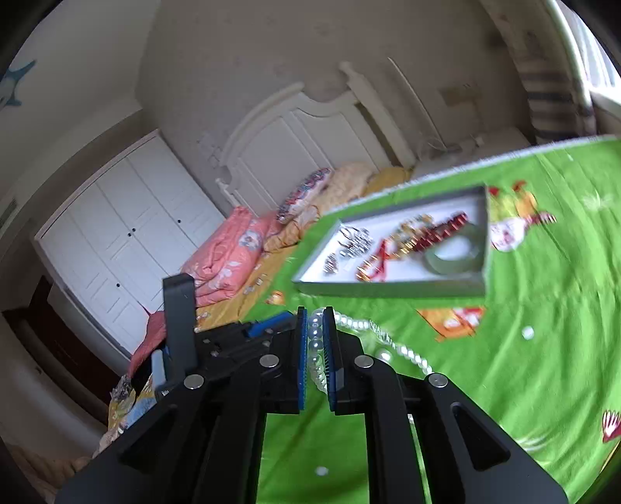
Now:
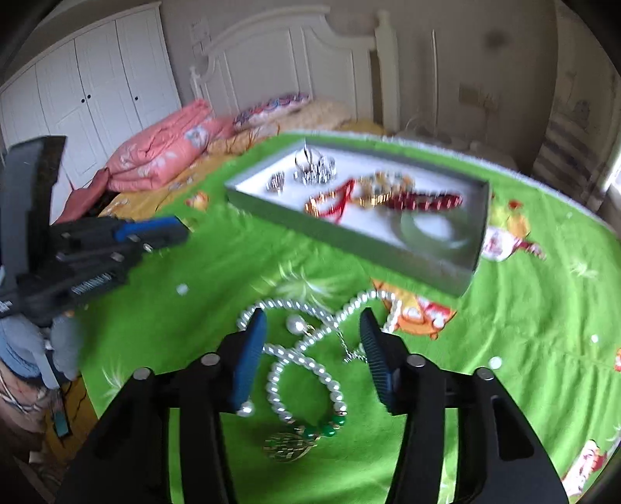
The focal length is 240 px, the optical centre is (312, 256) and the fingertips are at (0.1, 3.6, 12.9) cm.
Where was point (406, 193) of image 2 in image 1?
[428, 230]
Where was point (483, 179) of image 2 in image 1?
[480, 184]
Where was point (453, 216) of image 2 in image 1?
[466, 232]
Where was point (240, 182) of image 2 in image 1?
[303, 274]
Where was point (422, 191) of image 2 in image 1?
[439, 222]
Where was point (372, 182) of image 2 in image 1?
[400, 233]
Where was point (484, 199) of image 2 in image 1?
[485, 203]
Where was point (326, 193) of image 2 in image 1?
[370, 259]
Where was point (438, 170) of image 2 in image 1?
[446, 196]
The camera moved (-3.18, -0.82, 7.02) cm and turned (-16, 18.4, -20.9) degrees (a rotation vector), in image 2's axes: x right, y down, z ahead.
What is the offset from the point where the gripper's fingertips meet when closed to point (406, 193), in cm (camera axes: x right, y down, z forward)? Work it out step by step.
Match in image 1: (428, 230)
Lens distortion: small
Corrected for the turn = (428, 230) rotated by (16, -18.4, 20.9) degrees = (361, 194)
Shift in x = 361 − 406 = -45 px
Pixels from centre = 361 − 312 = 49 px
Depth = (focal length × move right − pixels from centre × move ahead) / shift = (240 × (-3.18) − 49 × 7.02) / (-45) = (-763.2 − 343.98) / (-45) = -1107.18 / (-45) = 24.6 cm
Right of the camera ≈ 10.6 cm
Down from the camera ≈ -7.0 cm
From the fingertips = (right, down, depth) − fingertips = (10.6, -7.0, 24.6) − (0.1, 3.6, 12.9) = (10.5, -10.6, 11.7) cm
Between the fingers? no
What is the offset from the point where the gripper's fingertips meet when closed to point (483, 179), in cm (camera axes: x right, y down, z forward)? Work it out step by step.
Match in image 1: (480, 184)
Lens distortion: large, but it mostly cancels out here
Corrected for the turn = (480, 184) rotated by (16, -18.4, 20.9) degrees = (417, 173)
Shift in x = 417 − 483 = -66 px
Pixels from centre = 417 − 312 = 105 px
Depth = (focal length × move right − pixels from centre × move ahead) / shift = (240 × (-3.18) − 105 × 7.02) / (-66) = (-763.2 − 737.1) / (-66) = -1500.3 / (-66) = 22.7 cm
Right of the camera ≈ 21.0 cm
Down from the camera ≈ -9.5 cm
From the fingertips = (right, down, depth) − fingertips = (21.0, -9.5, 22.7) − (0.1, 3.6, 12.9) = (20.9, -13.1, 9.8) cm
Between the fingers? no
